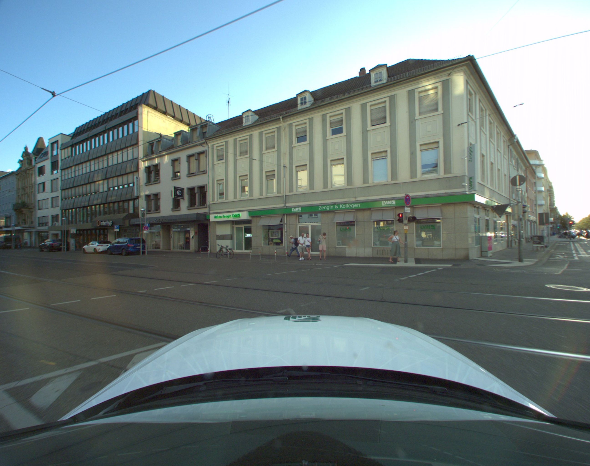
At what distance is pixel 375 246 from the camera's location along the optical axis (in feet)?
48.6

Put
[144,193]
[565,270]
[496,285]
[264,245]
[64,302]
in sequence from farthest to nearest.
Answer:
1. [144,193]
2. [264,245]
3. [565,270]
4. [496,285]
5. [64,302]

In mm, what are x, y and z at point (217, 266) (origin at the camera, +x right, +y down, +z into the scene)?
(-4604, 1946, 12393)

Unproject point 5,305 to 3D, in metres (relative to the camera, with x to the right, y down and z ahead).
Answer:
(-7.49, 1.85, 5.62)

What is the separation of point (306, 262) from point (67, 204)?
45457 millimetres

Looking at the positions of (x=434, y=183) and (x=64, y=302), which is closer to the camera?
(x=64, y=302)

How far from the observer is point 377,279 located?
7.87m

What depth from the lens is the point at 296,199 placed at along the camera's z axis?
17.6m

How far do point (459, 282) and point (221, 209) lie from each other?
1928cm

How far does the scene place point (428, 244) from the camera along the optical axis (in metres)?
13.5

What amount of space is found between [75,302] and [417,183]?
634 inches

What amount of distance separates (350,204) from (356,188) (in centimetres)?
125

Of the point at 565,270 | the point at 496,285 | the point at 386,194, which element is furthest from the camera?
the point at 386,194

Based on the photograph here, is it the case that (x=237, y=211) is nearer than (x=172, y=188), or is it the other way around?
(x=237, y=211)

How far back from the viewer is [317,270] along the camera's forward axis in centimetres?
1027

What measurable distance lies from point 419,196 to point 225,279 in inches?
479

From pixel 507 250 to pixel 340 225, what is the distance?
15.3m

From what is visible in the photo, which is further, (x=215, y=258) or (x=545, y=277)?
(x=215, y=258)

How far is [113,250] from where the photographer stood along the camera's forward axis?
21.9m

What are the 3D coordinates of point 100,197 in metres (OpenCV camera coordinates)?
(-28.43, -4.81, 31.59)

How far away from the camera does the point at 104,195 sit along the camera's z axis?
1232 inches

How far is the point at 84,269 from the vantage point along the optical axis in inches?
475

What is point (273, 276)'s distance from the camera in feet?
29.3
